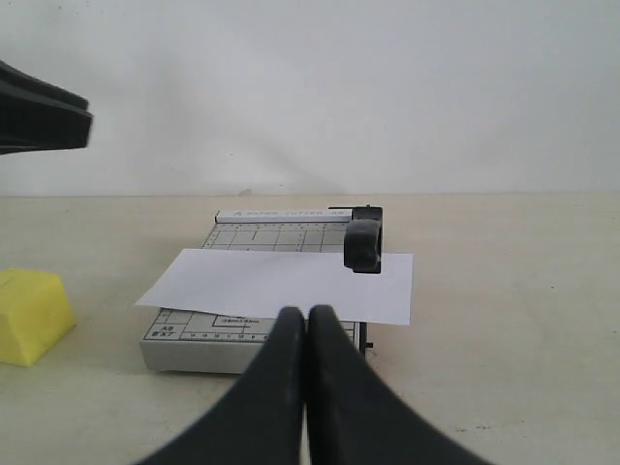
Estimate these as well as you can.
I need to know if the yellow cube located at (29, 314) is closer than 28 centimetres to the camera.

nope

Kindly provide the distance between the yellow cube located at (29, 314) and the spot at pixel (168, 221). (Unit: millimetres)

272 millimetres

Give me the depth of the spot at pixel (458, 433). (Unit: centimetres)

33.6 centimetres

